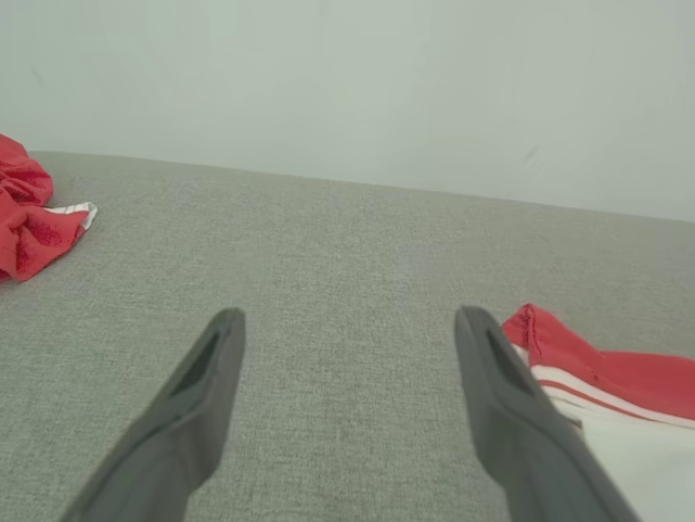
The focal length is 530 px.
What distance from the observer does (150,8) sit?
60.0cm

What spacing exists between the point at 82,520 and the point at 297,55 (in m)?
0.622

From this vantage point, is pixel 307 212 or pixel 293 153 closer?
pixel 307 212

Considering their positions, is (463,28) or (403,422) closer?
(403,422)

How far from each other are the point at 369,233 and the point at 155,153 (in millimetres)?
412

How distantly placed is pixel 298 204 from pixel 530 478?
35.2 centimetres

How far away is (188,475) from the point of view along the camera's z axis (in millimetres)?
77

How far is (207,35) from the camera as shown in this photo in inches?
24.12

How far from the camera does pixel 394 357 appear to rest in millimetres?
262

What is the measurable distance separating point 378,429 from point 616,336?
0.161m

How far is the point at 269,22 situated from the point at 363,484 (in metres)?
0.546

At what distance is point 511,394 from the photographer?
8.3cm

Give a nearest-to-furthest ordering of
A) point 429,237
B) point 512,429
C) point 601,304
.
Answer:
point 512,429 < point 601,304 < point 429,237

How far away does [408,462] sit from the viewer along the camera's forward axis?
0.212 meters

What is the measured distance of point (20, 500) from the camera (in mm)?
183

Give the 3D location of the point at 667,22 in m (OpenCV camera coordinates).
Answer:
(0.359, -0.267, 0.601)

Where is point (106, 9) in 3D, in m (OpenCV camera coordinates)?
(-0.268, -0.280, 0.600)

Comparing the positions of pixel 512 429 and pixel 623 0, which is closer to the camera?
pixel 512 429

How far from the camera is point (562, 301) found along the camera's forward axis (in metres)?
0.323

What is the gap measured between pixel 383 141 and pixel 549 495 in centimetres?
62.4

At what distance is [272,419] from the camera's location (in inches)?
8.78

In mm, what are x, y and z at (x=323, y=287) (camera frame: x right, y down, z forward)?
(-14, 16, 307)

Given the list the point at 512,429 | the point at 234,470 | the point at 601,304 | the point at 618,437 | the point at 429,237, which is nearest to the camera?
the point at 512,429
